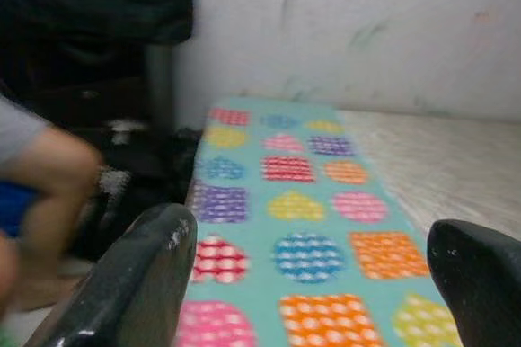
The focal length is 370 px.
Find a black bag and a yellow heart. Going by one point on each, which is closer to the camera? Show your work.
Black bag: at (142, 17), depth ≈ 90.2 cm
Yellow heart: at (292, 206), depth ≈ 82.0 cm
Comparison: 82.0 < 90.2
Closer: yellow heart
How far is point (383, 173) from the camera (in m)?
1.016
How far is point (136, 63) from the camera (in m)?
0.979
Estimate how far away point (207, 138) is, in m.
1.040
